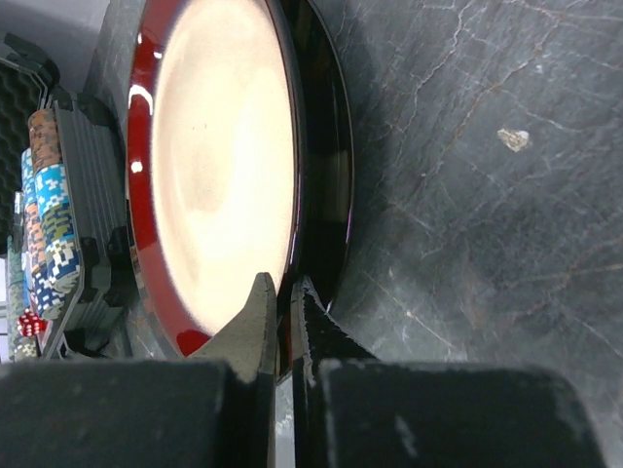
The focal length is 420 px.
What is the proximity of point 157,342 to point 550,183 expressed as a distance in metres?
0.307

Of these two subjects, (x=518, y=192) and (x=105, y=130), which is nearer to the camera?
(x=518, y=192)

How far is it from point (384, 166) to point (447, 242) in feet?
0.130

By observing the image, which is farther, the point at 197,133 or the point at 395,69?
the point at 197,133

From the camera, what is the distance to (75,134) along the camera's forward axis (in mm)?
354

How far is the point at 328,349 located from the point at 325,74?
98mm

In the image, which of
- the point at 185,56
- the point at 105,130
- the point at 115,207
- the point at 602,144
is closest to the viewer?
the point at 602,144

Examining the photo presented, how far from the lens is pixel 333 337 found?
89 millimetres

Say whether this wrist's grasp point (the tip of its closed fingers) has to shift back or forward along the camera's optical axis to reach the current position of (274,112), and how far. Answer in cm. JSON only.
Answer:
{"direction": "forward", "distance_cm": 2.8}

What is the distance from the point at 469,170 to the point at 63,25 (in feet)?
1.499

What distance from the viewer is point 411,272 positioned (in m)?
0.161

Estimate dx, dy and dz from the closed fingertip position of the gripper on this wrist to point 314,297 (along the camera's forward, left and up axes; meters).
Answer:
(-0.030, -0.010, -0.001)

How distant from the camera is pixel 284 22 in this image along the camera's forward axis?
0.143 m

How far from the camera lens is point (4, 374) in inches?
1.29

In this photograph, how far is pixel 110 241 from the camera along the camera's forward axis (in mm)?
316

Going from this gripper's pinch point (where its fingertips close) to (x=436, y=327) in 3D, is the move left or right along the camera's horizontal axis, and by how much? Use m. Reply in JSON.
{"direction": "right", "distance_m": 0.054}

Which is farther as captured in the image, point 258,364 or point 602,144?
point 602,144

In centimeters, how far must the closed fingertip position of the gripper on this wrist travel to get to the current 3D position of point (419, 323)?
5.2

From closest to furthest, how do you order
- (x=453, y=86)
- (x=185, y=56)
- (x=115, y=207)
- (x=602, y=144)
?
(x=602, y=144)
(x=453, y=86)
(x=185, y=56)
(x=115, y=207)

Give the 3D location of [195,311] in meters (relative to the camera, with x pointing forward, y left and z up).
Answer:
(0.237, 0.067, -0.044)

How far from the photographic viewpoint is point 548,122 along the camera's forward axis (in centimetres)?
12.6

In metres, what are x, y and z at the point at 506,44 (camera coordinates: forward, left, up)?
(0.134, -0.061, 0.059)

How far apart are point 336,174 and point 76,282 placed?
10.22 inches

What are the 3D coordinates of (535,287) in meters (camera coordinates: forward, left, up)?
(0.129, -0.067, -0.016)

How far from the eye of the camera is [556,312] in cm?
12.5

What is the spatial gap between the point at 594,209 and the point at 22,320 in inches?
18.33

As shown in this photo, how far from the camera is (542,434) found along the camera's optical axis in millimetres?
31
